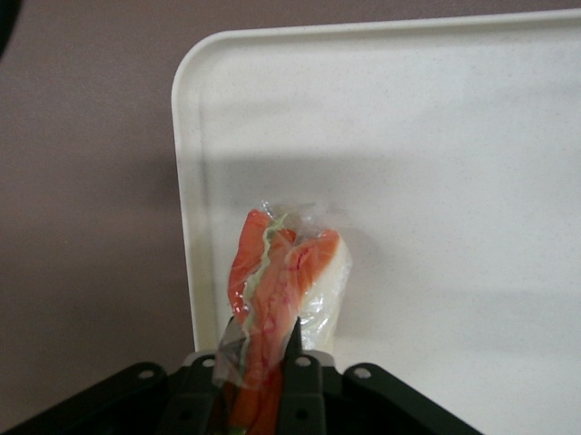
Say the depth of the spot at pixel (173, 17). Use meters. In camera coordinates, the spot at pixel (173, 17) has a depth of 0.187 m.
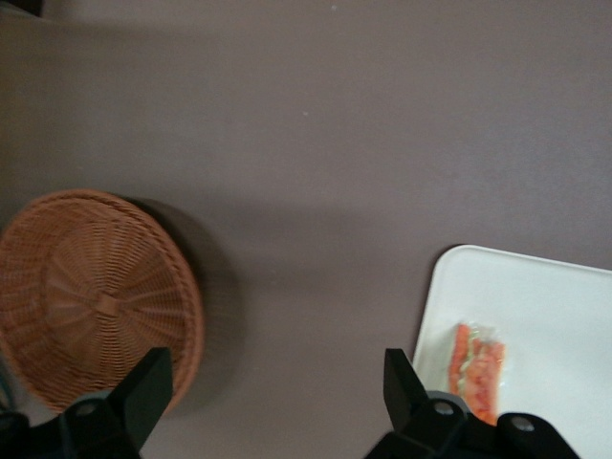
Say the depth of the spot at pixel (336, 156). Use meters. In camera coordinates, the spot at pixel (336, 156) has a depth of 0.409 m.
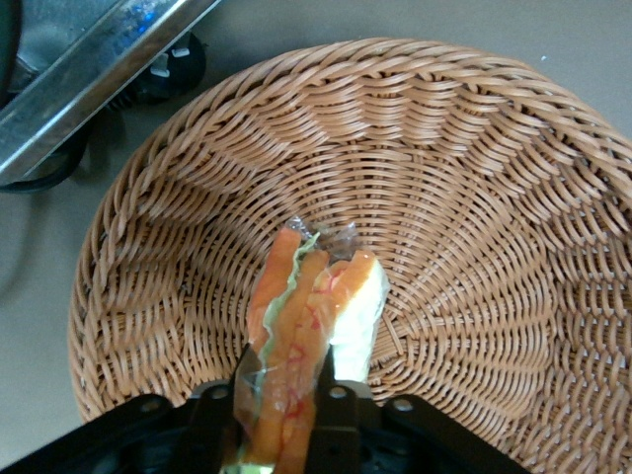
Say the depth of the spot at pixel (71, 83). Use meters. In camera coordinates, the spot at pixel (71, 83) has a depth of 0.135 m.
